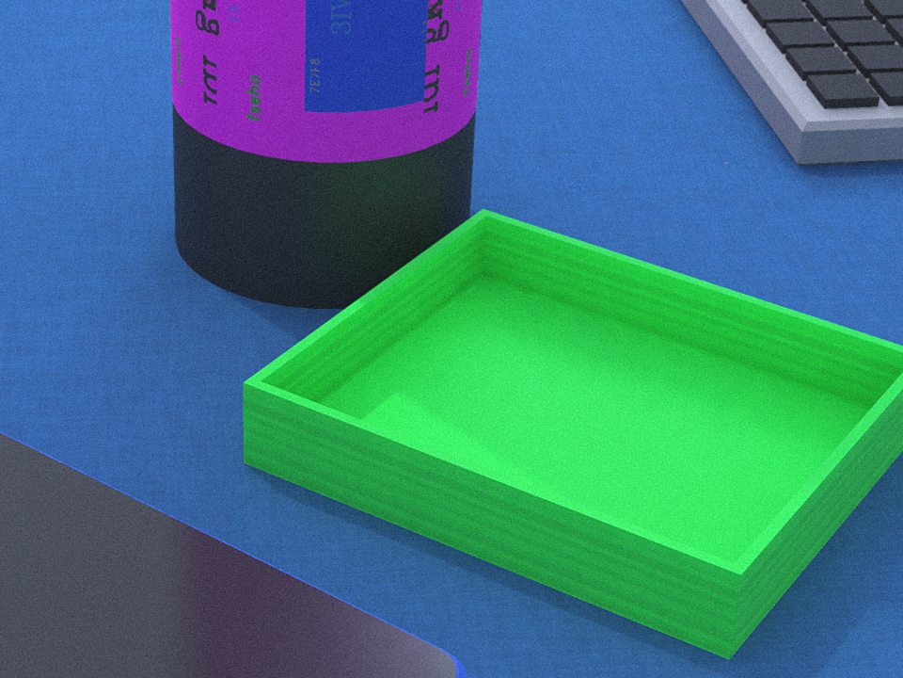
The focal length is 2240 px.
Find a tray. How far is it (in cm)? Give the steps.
Location: (588, 424)
Edge pixels: (342, 310), (847, 515)
Span in pixels = √((847 - 342)² + (515 - 310)²) = 545 px
Real span ≈ 12.1 cm
Distance from the camera = focal length × real span / span in pixels = 2240 × 12.1 / 545 = 49.7 cm
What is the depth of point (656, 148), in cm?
63.5
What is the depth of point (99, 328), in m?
0.537
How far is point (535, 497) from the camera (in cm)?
44.9
